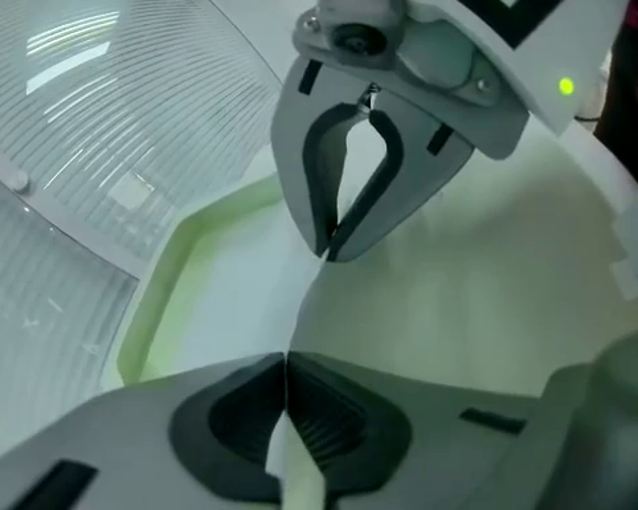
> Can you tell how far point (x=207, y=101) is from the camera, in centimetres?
40.2
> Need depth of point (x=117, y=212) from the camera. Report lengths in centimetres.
23.3
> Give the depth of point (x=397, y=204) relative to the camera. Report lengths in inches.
3.7
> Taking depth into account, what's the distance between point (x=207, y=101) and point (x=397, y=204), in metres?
0.601
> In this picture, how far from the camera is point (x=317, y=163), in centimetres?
10.2
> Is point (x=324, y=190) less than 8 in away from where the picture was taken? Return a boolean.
true
